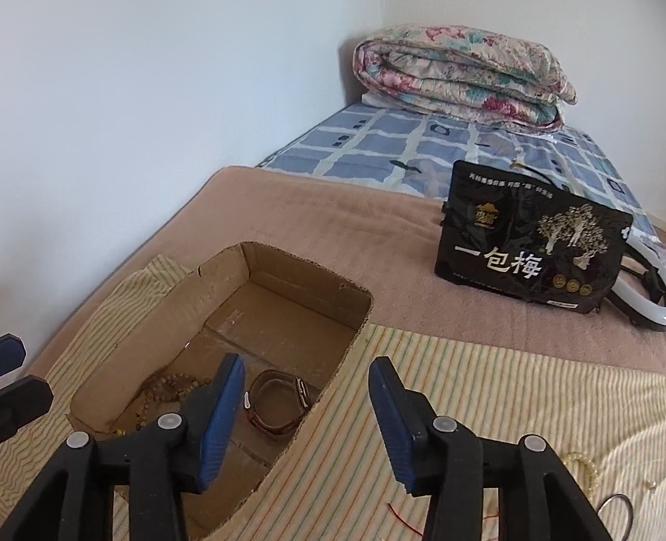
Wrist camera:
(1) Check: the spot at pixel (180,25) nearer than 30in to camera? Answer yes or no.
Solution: yes
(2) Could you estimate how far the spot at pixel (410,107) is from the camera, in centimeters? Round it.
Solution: approximately 94cm
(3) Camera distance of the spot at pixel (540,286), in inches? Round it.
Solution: approximately 13in
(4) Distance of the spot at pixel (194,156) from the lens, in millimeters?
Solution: approximately 518mm
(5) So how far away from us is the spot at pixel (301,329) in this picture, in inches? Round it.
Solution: approximately 13in
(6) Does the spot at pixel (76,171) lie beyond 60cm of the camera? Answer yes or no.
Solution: no
